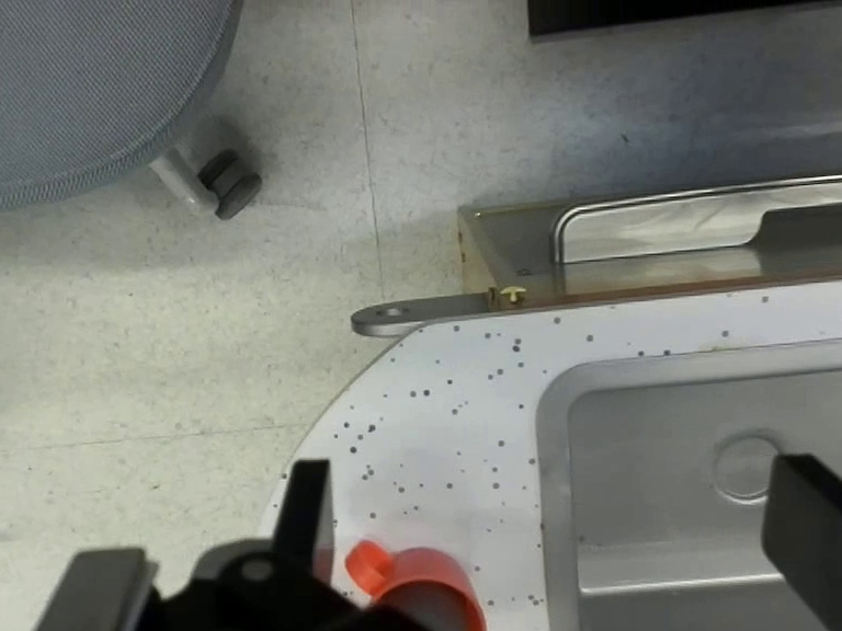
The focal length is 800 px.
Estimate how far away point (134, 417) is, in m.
1.00
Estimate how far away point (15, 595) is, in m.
1.08
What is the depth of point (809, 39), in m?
0.84
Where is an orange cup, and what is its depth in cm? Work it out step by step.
Position in the image: (410, 573)
Edges: (353, 548), (482, 615)
Apparent size = sqrt((482 - 353)^2 + (615 - 548)^2) = 145 px
Physical size: about 7.0 cm
Distance = focal length * physical size / apparent size = 800 * 7.0 / 145 = 38.6 cm
